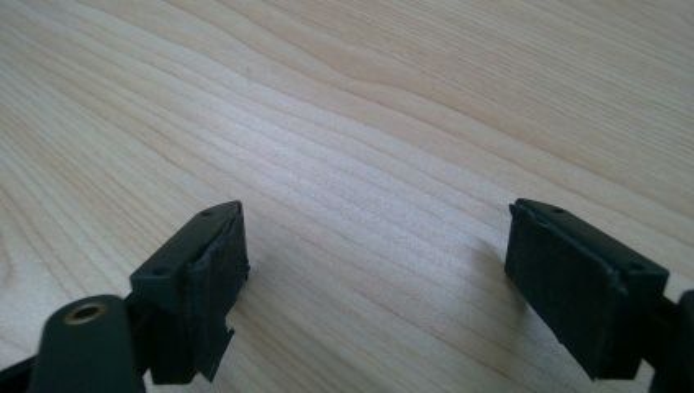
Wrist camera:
1. Tell me the depth offset from the point at [342, 262] to the point at [133, 141].
About 2.1 cm.
2. If I'm looking through this camera, how far away is the point at [693, 143]?
About 12.6 cm.
3. Between the point at [539, 311] and the point at [128, 90], how much farther out is the latter?
About 5.7 cm.
4. What depth would a depth sensor at the camera report for the point at [225, 185]?
About 11.7 cm.
5. Work out how far the point at [539, 311] is from the point at [298, 333].
About 6.0 cm.
6. Can you tell how far the point at [298, 333] is from the camera?
About 9.6 cm.
7. So how far is the point at [133, 141] from the point at [225, 185]?
About 4.0 cm.
